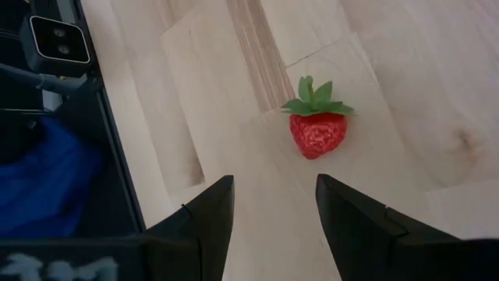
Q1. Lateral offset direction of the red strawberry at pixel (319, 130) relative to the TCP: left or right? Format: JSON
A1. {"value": "right"}

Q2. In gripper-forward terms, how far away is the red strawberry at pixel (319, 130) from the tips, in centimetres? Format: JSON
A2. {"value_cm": 2.7}

